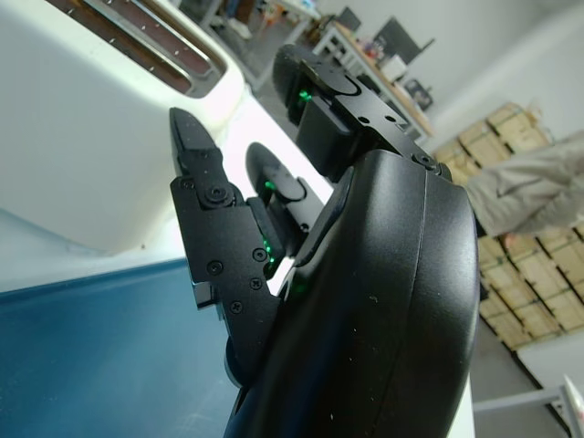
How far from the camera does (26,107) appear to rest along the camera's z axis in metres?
0.139

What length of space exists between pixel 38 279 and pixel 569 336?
4015 millimetres

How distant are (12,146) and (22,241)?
0.083 metres

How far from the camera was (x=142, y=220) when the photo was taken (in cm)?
20.9

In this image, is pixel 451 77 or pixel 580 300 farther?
pixel 451 77

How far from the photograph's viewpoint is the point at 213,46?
0.213m

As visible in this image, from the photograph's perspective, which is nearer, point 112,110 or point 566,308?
point 112,110

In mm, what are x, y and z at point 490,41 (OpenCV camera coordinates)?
(2162, -1826, 2829)

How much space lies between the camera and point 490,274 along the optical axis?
110.90 inches

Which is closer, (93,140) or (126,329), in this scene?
(93,140)

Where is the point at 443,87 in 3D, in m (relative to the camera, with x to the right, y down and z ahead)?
(1.816, -1.470, 3.135)

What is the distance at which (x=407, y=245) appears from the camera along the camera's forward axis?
2.42 inches

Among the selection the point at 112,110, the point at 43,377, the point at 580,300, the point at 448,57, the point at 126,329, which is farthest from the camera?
the point at 448,57

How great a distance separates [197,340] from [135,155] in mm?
172

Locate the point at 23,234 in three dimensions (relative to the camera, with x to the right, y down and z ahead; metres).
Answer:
(-0.196, 0.014, 0.203)

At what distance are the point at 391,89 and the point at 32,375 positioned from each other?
3069 millimetres

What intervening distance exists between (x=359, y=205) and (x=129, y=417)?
0.752 feet

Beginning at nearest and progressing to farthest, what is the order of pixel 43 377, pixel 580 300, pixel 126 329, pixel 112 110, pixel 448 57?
pixel 112 110, pixel 43 377, pixel 126 329, pixel 580 300, pixel 448 57

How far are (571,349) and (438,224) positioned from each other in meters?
4.047

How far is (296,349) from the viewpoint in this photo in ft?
0.182

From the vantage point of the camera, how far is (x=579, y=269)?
2.400 meters

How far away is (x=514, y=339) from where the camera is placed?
290.9 centimetres

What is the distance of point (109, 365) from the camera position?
0.651 ft
